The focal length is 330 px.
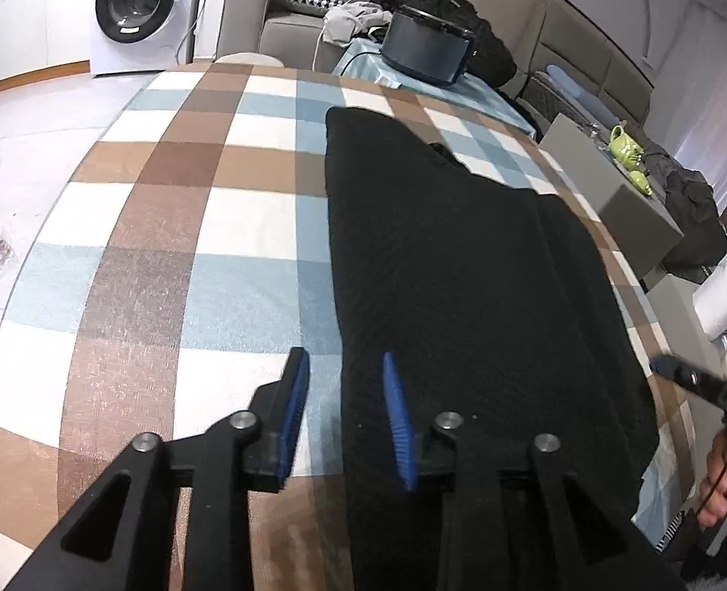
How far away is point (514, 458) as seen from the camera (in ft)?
0.22

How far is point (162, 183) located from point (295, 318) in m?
0.17

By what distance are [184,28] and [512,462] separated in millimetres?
2107

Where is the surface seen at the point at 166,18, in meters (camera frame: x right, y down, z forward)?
(-1.034, -1.465, 1.022)

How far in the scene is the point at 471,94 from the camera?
3.426 ft

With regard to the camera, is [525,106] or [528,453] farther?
[525,106]

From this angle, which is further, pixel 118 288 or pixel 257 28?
pixel 257 28

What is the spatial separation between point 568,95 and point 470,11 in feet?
3.82

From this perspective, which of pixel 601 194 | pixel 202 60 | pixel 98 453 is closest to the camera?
pixel 98 453

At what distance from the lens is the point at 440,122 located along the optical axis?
18.74 inches

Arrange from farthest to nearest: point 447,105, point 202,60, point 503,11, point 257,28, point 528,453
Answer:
point 503,11 > point 202,60 > point 257,28 > point 447,105 > point 528,453

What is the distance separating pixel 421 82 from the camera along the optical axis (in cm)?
91.2

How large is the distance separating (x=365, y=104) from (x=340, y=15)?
1169mm

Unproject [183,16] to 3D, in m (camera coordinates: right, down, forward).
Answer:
(-0.960, -1.506, 1.085)

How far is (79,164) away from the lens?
214mm

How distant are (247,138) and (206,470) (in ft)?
1.10

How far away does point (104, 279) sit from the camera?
6.89 inches

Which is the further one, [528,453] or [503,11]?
[503,11]

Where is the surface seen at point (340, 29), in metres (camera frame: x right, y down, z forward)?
(-0.083, -1.203, 1.125)

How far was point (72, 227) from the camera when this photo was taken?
0.18 metres

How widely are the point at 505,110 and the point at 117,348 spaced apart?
4.695 ft

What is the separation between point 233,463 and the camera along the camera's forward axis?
62 mm

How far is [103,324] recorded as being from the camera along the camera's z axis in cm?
16.0
